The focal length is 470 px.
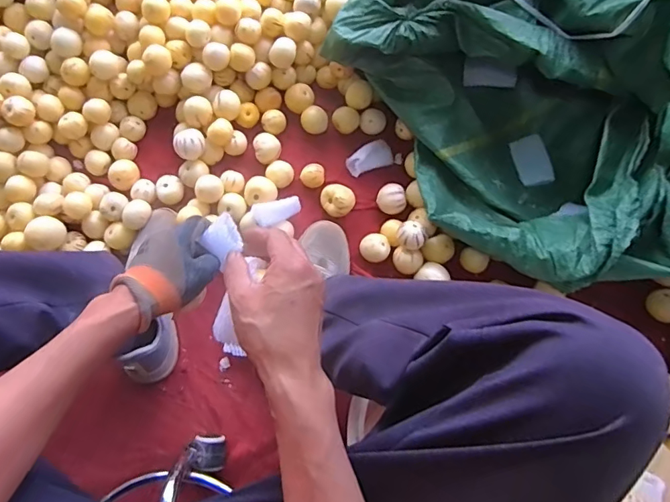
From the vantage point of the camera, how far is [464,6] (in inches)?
27.76

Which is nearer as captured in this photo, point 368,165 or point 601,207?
point 601,207

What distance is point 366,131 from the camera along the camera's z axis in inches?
34.60

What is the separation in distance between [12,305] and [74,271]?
0.353ft

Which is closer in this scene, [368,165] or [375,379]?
[375,379]

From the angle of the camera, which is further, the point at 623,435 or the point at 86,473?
the point at 86,473

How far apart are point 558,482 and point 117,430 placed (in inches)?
26.08

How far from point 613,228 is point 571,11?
31.2 cm

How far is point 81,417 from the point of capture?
2.428ft

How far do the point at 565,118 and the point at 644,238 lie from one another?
0.904 ft

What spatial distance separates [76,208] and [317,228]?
41.6 cm

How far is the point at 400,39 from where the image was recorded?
729 mm

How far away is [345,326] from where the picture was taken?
0.605 meters

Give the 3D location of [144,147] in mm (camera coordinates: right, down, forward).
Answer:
(-374, -204, 860)

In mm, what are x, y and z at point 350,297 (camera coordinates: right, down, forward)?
(14, 56, 616)

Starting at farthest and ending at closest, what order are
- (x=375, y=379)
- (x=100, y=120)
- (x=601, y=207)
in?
1. (x=100, y=120)
2. (x=601, y=207)
3. (x=375, y=379)

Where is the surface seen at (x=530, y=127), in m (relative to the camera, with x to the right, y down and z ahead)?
(0.338, -0.224, 0.869)

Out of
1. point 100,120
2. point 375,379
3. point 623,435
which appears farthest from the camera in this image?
point 100,120

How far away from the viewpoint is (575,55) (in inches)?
28.40

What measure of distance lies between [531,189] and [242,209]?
50.9 cm

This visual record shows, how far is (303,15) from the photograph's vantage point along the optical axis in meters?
0.817

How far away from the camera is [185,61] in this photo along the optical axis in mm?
812

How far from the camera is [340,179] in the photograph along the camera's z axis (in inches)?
34.57
